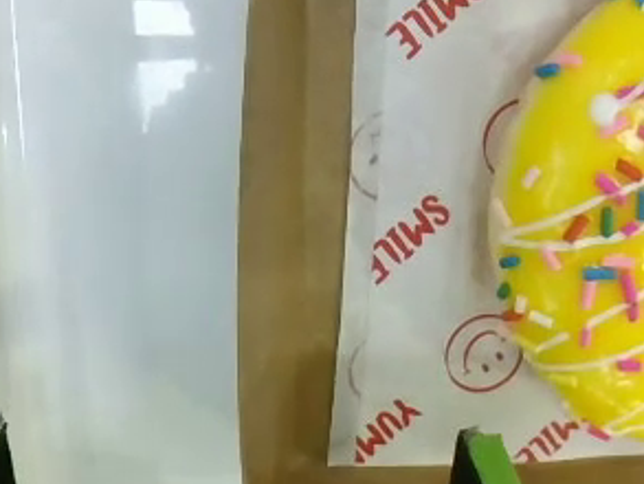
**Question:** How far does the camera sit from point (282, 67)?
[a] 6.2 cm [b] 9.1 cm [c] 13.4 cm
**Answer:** c

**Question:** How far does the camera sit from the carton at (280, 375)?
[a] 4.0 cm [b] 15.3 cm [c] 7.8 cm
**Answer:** b

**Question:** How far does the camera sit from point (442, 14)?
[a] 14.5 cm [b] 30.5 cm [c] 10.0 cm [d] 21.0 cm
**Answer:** a

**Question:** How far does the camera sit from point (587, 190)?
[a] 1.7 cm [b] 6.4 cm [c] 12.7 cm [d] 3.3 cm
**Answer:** c

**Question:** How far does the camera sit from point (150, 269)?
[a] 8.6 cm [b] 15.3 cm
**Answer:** b

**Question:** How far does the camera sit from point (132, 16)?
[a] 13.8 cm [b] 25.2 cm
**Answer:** a

